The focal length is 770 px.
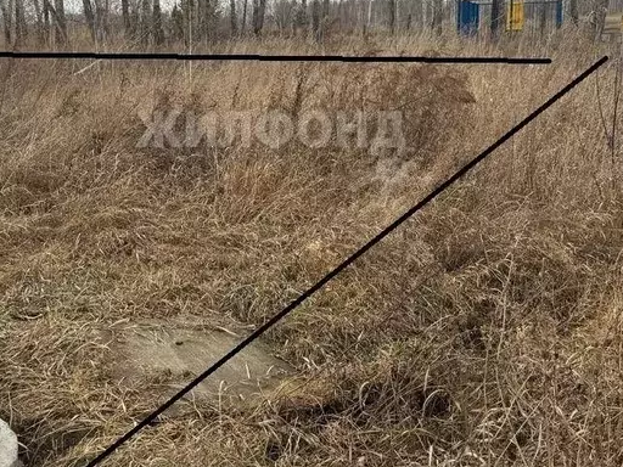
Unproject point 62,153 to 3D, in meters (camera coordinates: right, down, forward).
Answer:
(-2.61, -0.83, 7.89)

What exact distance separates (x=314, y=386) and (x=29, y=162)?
491 centimetres

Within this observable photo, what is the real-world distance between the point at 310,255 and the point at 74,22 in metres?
22.1

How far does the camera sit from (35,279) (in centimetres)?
545

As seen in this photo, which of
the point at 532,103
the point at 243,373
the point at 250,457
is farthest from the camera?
the point at 532,103

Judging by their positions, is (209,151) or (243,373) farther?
(209,151)

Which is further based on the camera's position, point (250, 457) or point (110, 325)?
point (110, 325)

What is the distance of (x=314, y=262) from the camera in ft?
18.5

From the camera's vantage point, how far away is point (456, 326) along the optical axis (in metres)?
4.18

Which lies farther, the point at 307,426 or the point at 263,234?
the point at 263,234

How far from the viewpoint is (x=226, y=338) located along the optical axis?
4776mm

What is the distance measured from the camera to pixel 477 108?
784 centimetres

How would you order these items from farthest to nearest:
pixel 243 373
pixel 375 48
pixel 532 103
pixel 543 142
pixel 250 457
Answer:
pixel 375 48, pixel 532 103, pixel 543 142, pixel 243 373, pixel 250 457

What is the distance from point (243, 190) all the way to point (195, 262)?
146cm

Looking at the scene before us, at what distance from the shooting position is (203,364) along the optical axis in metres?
4.42

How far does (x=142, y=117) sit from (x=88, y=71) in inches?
82.6

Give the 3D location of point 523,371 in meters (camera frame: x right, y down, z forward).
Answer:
(0.88, 0.56, 3.31)

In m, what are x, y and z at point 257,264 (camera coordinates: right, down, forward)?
(-0.41, 0.23, 5.79)

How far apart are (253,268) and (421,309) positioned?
1.69 meters

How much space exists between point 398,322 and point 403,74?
189 inches

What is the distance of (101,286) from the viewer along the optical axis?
17.6 feet

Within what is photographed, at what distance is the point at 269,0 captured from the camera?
31.3 m

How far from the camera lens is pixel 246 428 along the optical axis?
11.3 feet
